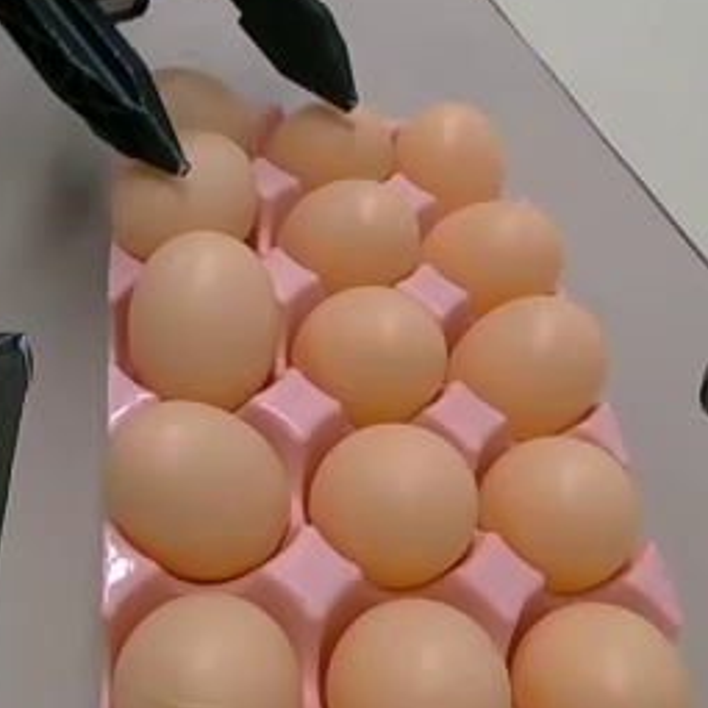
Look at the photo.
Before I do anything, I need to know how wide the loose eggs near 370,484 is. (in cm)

3.9 centimetres, roughly.

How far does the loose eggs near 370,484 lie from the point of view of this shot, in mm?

It's 255 millimetres away.

